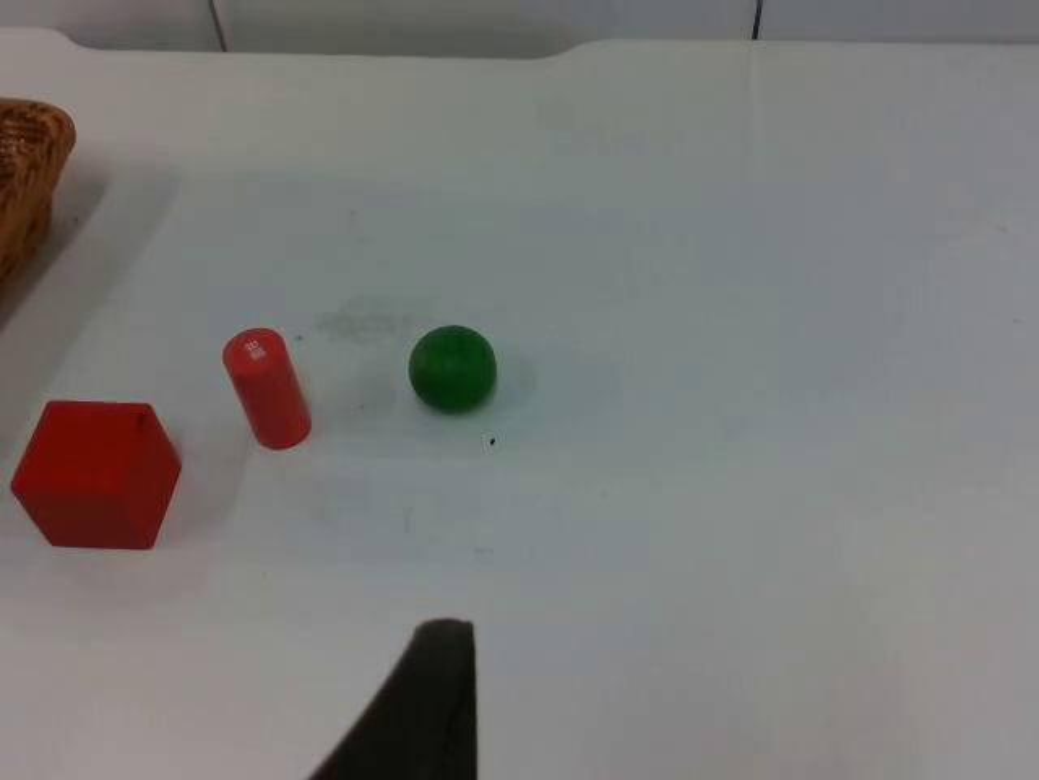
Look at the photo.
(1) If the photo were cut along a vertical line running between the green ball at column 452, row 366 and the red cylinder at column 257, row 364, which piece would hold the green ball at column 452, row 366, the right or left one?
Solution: right
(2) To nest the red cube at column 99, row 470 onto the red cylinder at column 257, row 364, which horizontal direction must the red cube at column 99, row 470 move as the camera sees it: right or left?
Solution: right
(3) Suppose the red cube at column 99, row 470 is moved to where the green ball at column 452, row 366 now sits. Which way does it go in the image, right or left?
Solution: right
